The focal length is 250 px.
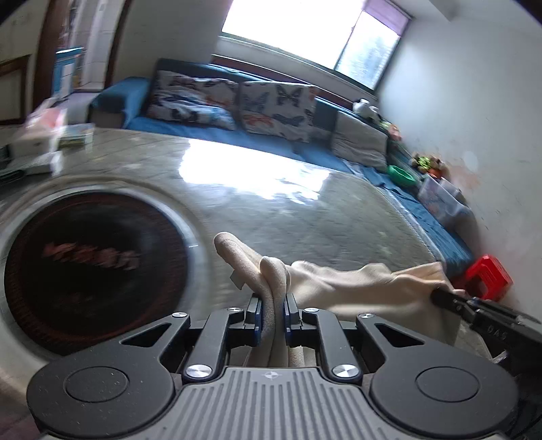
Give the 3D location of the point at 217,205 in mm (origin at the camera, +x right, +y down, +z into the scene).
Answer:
(-77, -46, 346)

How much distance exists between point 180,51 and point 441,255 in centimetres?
231.2

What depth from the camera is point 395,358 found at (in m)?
0.061

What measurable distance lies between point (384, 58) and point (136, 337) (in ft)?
11.837

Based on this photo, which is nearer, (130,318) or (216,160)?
(130,318)

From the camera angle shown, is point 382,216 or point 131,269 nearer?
point 131,269

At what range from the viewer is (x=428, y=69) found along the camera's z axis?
187.9 cm

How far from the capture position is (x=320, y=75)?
7.703 feet

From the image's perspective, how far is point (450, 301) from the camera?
0.234m

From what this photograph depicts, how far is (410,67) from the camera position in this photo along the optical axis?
2111 mm

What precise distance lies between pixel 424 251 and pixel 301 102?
168.6cm

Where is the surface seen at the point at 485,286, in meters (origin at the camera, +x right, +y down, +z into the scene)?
(1.452, 0.327, 1.236)

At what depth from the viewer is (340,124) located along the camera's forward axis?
1.996 meters

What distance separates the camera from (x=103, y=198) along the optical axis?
0.275 metres

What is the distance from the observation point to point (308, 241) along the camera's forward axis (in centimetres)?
35.5

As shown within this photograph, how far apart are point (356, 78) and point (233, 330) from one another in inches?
132.46

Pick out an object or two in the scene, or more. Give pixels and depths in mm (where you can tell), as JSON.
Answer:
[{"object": "round black cooktop", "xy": [91, 267], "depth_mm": 203}, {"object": "cream garment", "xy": [355, 288]}]

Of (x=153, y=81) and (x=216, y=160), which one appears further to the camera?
(x=153, y=81)
